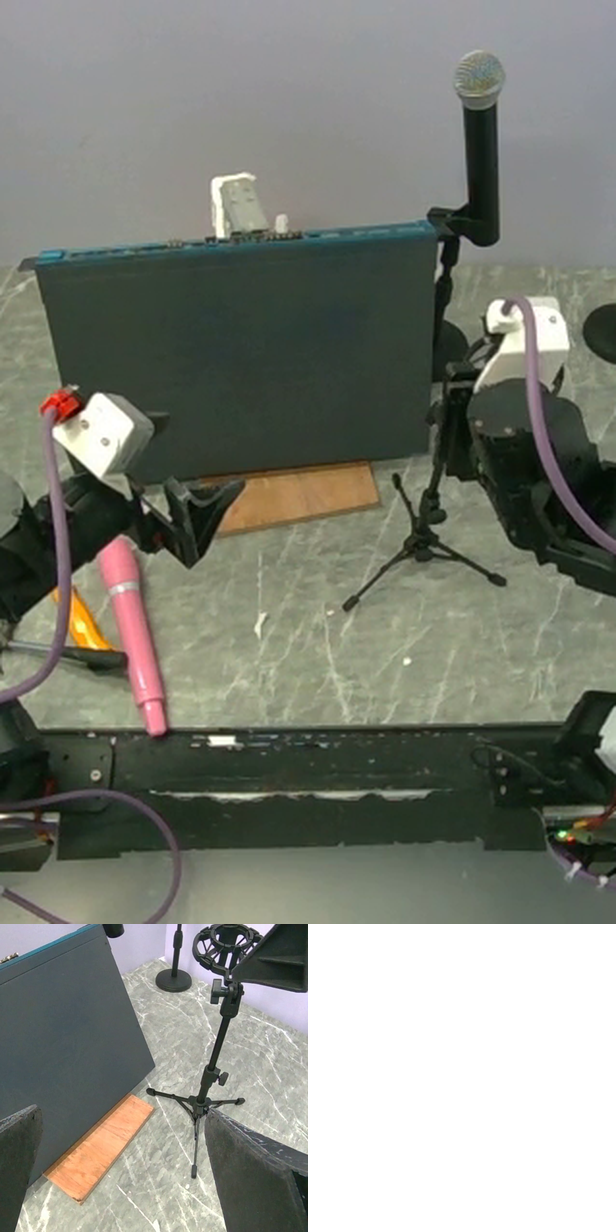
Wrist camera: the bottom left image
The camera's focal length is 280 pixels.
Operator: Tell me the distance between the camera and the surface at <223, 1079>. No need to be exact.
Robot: 46 centimetres
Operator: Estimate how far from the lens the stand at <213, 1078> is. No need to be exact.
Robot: 44 centimetres
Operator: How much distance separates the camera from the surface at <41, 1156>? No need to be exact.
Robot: 43 centimetres
